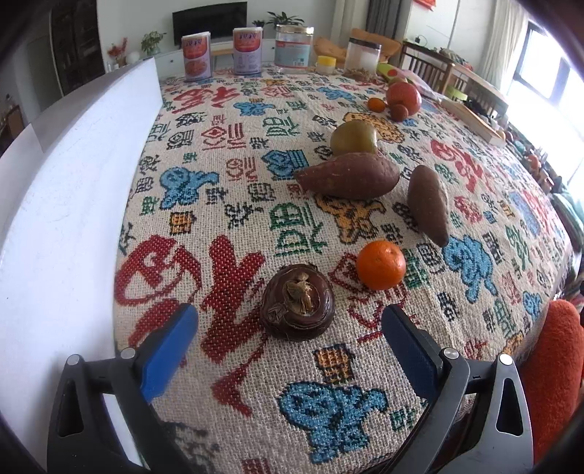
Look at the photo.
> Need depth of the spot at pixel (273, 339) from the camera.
12.1 cm, roughly.
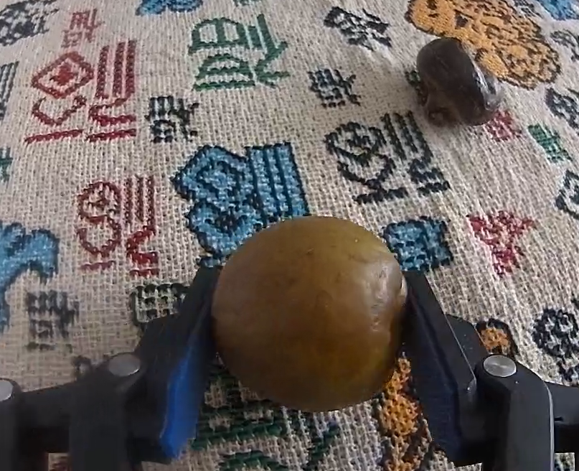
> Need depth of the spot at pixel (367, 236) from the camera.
10.4 cm, roughly.
